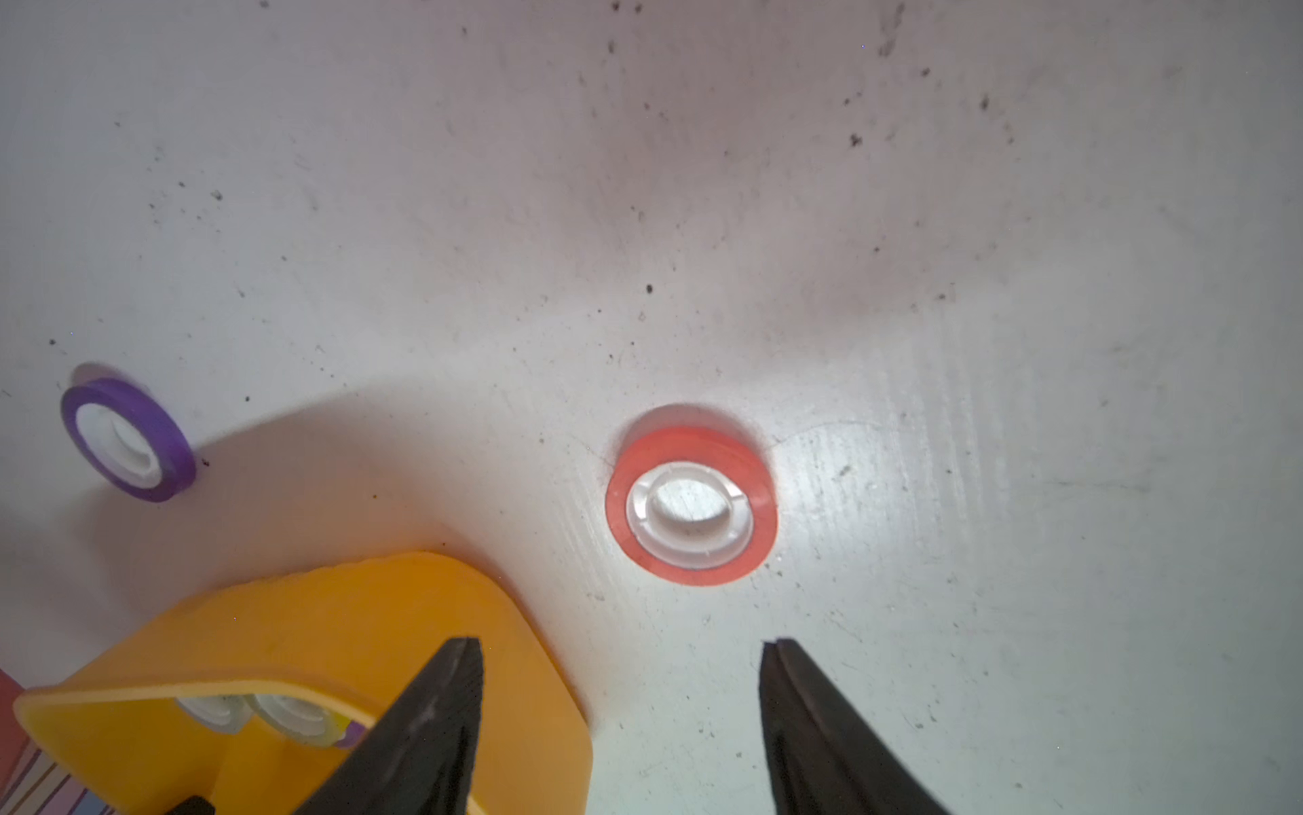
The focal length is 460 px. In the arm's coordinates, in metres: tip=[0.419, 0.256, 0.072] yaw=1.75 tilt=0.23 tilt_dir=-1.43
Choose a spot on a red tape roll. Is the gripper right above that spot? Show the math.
Red tape roll: pixel (691, 508)
Spot straight below the gripper: (678, 493)
Offset right in the image ≈ 0.004 m
Offset up in the image ≈ -0.005 m
Image right, in the arm's axes = (cos(yaw), sin(yaw)) = (cos(1.75), sin(1.75)) = (-0.178, 0.984)
Image up, in the arm's axes = (-sin(yaw), cos(yaw)) = (-0.984, -0.178)
Move = offset right · image right + offset up · image up = 0.004 · (-0.178, 0.984) + (-0.005) · (-0.984, -0.178) = (0.004, 0.005) m
Goal = tip + move = (0.419, 0.256) + (0.004, 0.005) = (0.423, 0.261) m
Length of the move = √(0.004² + 0.005²) = 0.006 m
Lined up (within 0.02 m)? 0.006 < 0.02, so yes
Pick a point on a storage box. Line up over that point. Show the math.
Storage box: pixel (338, 620)
Spot straight below the gripper: (678, 493)
Offset right in the image ≈ -0.107 m
Offset up in the image ≈ -0.041 m
Image right, in the arm's axes = (cos(yaw), sin(yaw)) = (cos(1.75), sin(1.75)) = (-0.178, 0.984)
Image up, in the arm's axes = (-sin(yaw), cos(yaw)) = (-0.984, -0.178)
Move = offset right · image right + offset up · image up = -0.107 · (-0.178, 0.984) + (-0.041) · (-0.984, -0.178) = (0.059, -0.098) m
Goal = tip + move = (0.419, 0.256) + (0.059, -0.098) = (0.478, 0.158) m
Length of the move = √(0.059² + (-0.098)²) = 0.114 m
Lined up already (within 0.02 m)? 0.114 ≥ 0.02, so no
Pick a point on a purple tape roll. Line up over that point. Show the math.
Purple tape roll: pixel (127, 437)
Spot straight below the gripper: (678, 493)
Offset right in the image ≈ -0.242 m
Offset up in the image ≈ -0.013 m (as if seen from straight overhead; perspective puts the point's pixel above the landing spot)
Image right, in the arm's axes = (cos(yaw), sin(yaw)) = (cos(1.75), sin(1.75)) = (-0.178, 0.984)
Image up, in the arm's axes = (-sin(yaw), cos(yaw)) = (-0.984, -0.178)
Move = offset right · image right + offset up · image up = -0.242 · (-0.178, 0.984) + (-0.013) · (-0.984, -0.178) = (0.056, -0.236) m
Goal = tip + move = (0.419, 0.256) + (0.056, -0.236) = (0.475, 0.020) m
Length of the move = √(0.056² + (-0.236)²) = 0.243 m
Lined up already (within 0.02 m)? 0.243 ≥ 0.02, so no
